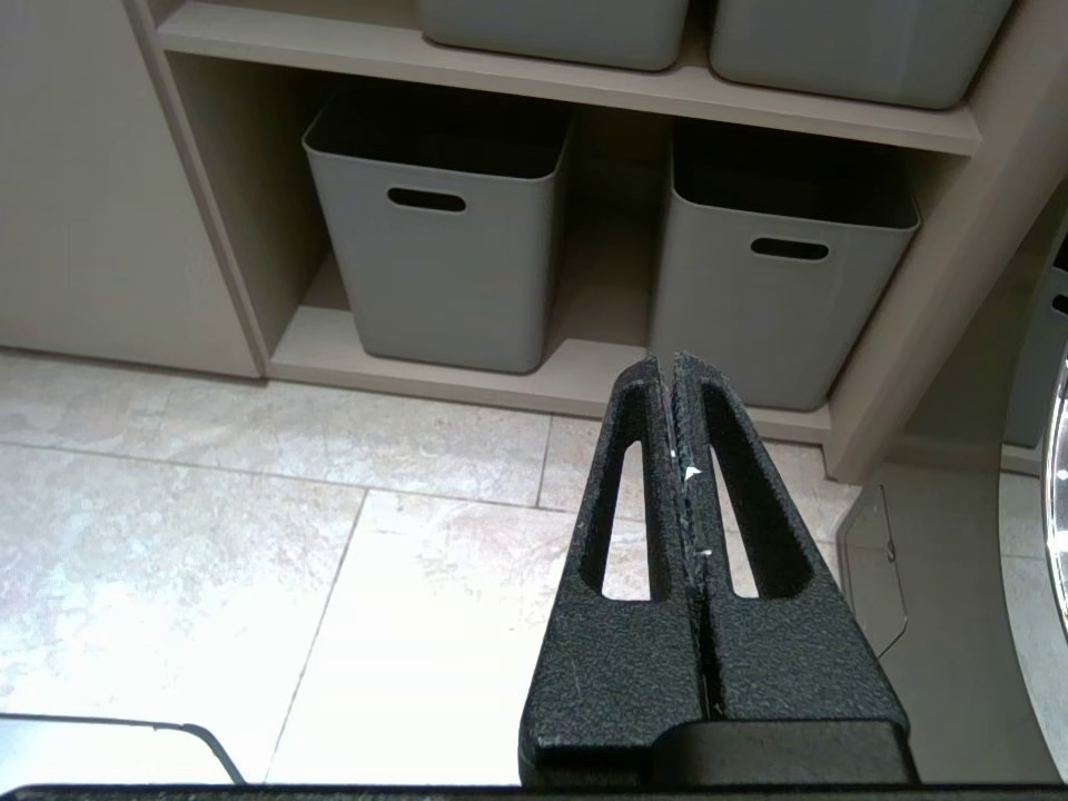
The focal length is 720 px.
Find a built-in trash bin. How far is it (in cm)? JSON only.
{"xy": [811, 179], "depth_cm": 91.7}
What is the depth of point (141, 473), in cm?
82.0
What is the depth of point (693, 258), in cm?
76.0
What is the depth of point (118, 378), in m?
0.906
